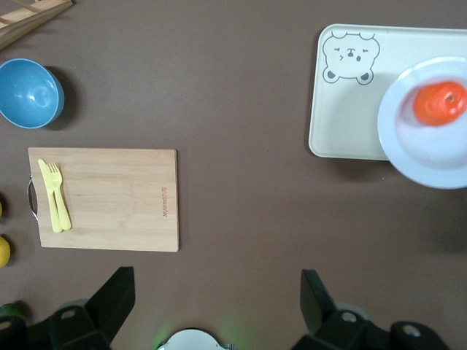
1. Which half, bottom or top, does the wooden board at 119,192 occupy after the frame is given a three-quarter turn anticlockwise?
Top
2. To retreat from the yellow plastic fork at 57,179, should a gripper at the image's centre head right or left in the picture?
Right
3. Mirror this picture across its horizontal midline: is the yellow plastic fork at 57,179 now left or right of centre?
Left
